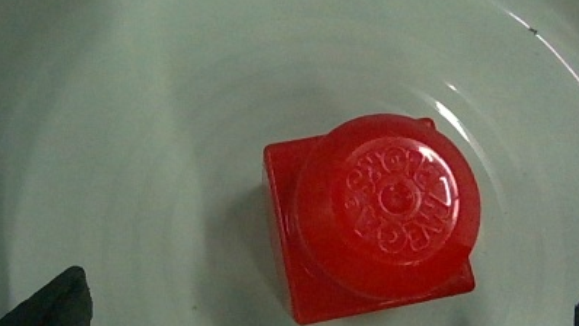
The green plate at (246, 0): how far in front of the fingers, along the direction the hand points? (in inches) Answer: 2.8 inches.
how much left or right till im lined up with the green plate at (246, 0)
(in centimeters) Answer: 1.9 centimeters to the left.
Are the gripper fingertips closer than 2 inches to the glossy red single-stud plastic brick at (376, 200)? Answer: Yep.
